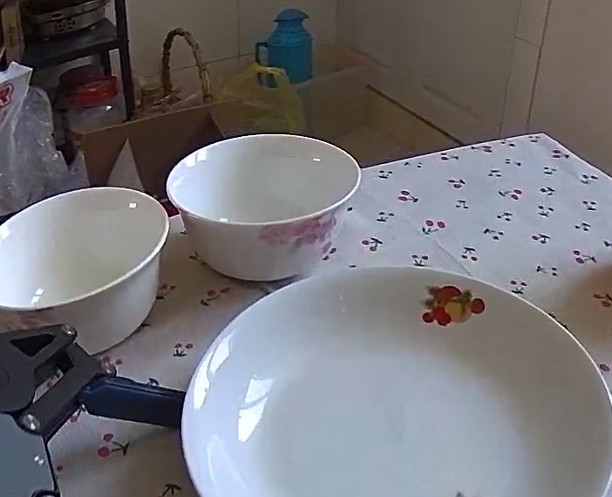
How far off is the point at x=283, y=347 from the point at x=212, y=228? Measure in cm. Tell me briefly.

Estimated: 7.4 cm.

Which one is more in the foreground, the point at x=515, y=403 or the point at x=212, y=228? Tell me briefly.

Closer: the point at x=515, y=403

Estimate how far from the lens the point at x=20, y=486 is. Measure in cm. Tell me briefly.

18.4 cm from the camera.

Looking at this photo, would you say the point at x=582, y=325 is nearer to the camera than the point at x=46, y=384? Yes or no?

No

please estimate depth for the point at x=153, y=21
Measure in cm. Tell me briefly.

Depth: 172.2 cm.

